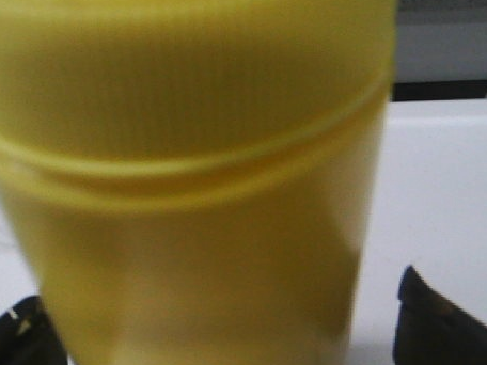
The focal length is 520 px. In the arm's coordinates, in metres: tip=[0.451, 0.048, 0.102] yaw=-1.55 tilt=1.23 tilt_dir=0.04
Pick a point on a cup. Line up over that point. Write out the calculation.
Cup: pixel (168, 104)
Spot straight below the gripper: (229, 329)
Offset right in the picture ≈ -0.002 m
Offset up in the picture ≈ -0.010 m (as if seen from straight overhead; perspective puts the point's pixel above the landing spot)
Picture right, in the arm's axes = (cos(yaw), sin(yaw)) = (cos(-1.55), sin(-1.55)) = (0.021, -1.000)
Picture up, in the arm's axes = (-sin(yaw), cos(yaw)) = (1.000, 0.021)
Move = offset right × picture right + offset up × picture up = -0.002 × (0.021, -1.000) + (-0.010) × (1.000, 0.021) = (-0.010, 0.002) m
New position = tip + move = (0.451, 0.048) + (-0.010, 0.002) = (0.441, 0.050) m
Distance to move = √((-0.010)² + 0.002²) = 0.010 m
Lined up before moving (within 0.02 m)? 0.010 < 0.02, so yes
